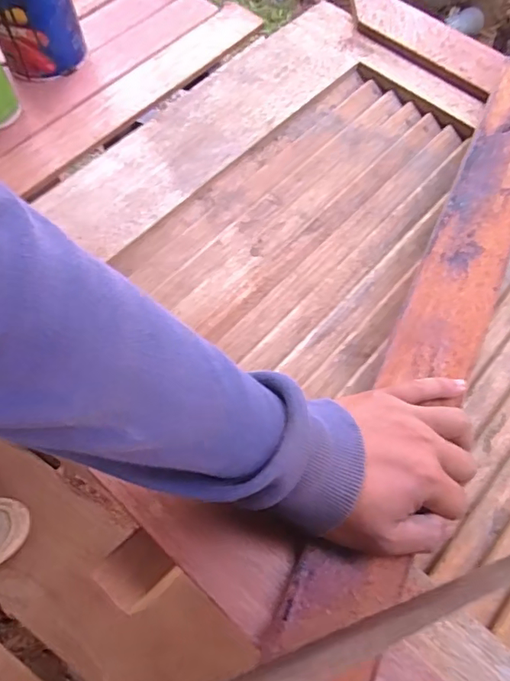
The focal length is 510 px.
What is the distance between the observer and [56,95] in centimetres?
69.8

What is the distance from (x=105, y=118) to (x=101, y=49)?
0.466ft

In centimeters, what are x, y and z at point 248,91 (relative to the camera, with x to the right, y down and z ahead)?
(-0.7, -26.4, 53.9)

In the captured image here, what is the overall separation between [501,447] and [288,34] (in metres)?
0.490

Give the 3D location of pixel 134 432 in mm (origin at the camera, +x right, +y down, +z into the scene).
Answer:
(-54, 42, 230)

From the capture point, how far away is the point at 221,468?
27.2cm

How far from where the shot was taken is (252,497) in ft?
0.927

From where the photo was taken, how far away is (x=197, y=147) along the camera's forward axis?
506 millimetres

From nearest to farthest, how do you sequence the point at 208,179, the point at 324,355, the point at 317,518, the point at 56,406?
the point at 56,406 → the point at 317,518 → the point at 324,355 → the point at 208,179

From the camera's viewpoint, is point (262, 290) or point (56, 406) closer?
point (56, 406)

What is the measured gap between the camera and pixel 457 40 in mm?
542

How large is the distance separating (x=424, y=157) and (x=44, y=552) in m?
0.778

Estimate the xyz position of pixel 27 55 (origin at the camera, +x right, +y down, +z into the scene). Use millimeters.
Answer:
(-293, -368, 664)

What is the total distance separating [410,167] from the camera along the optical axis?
1.654 ft

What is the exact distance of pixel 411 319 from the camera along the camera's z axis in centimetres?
39.7

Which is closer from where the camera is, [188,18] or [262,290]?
[262,290]

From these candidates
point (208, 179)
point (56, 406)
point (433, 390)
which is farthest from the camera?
point (208, 179)

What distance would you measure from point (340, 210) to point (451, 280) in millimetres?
132

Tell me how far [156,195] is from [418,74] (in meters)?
0.309

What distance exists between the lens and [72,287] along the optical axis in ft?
0.660

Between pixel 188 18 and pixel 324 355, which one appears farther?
pixel 188 18

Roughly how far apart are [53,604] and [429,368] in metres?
0.704

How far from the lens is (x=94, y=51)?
0.724 metres
